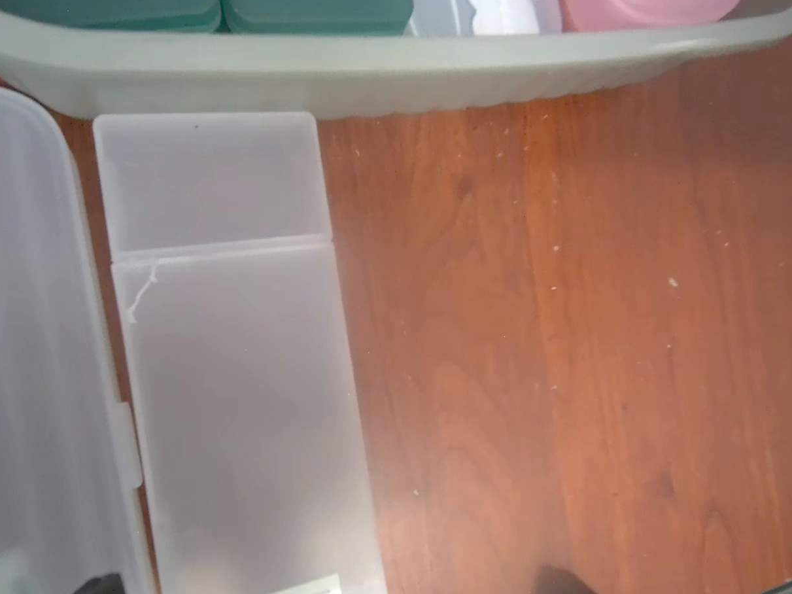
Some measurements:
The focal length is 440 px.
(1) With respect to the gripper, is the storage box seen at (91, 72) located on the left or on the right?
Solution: left
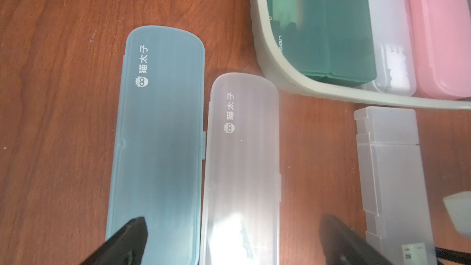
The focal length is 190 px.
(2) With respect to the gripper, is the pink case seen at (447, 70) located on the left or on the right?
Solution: right
